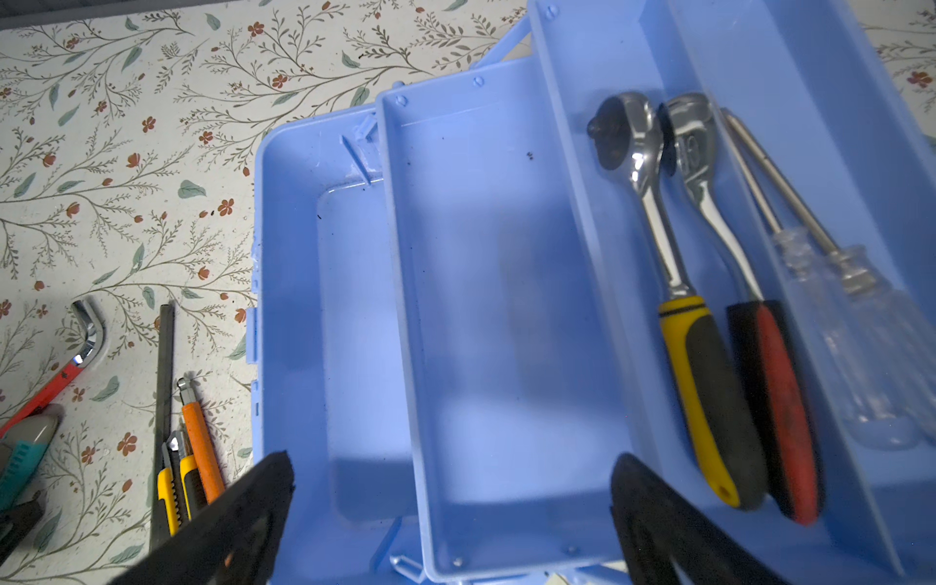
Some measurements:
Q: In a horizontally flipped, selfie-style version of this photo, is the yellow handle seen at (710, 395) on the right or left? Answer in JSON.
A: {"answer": "left"}
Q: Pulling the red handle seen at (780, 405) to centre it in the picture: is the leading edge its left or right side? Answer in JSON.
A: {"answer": "left"}
